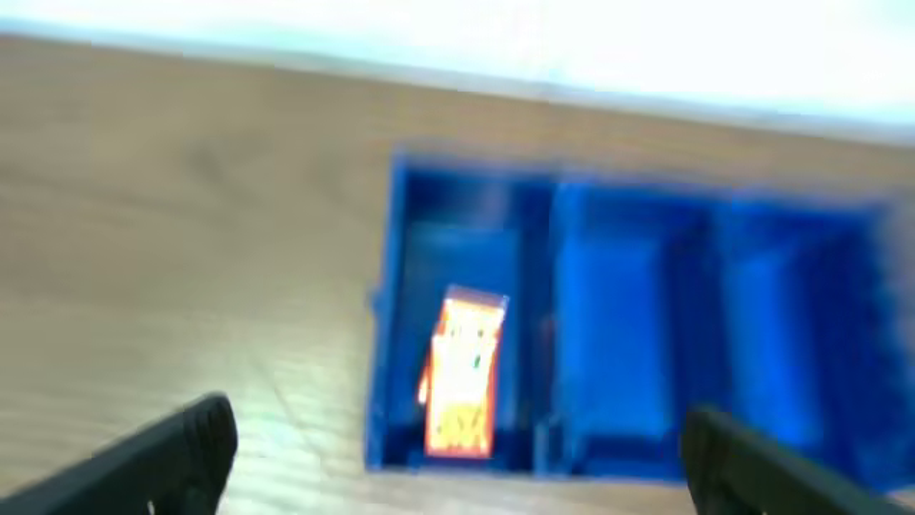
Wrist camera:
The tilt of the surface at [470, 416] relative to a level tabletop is 13 deg.
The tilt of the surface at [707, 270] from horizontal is 90 deg.
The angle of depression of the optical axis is 70 deg.
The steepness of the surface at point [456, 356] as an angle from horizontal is 21 deg.
